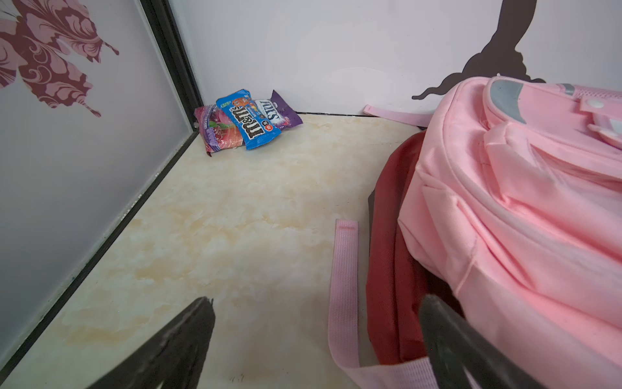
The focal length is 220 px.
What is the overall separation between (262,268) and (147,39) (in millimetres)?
410

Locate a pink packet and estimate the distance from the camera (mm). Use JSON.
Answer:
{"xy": [219, 132], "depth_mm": 357}

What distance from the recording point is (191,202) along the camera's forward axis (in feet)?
0.93

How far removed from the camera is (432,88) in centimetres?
43.3

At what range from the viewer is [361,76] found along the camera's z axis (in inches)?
16.94

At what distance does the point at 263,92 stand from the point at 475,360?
0.49 m

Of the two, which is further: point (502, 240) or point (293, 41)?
point (293, 41)

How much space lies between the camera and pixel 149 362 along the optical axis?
0.06 m

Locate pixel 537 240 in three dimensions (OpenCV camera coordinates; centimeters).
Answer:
(9.3, 2.0, 8.9)

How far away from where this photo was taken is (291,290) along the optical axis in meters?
0.21

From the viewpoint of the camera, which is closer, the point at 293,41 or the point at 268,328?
the point at 268,328

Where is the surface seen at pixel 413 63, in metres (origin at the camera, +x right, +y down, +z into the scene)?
(0.192, -0.222, 0.409)

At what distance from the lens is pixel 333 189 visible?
29.9 centimetres

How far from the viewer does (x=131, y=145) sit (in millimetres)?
336

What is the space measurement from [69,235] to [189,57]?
35.2 cm

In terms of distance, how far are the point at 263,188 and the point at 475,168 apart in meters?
0.24

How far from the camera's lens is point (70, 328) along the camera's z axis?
7.26 inches
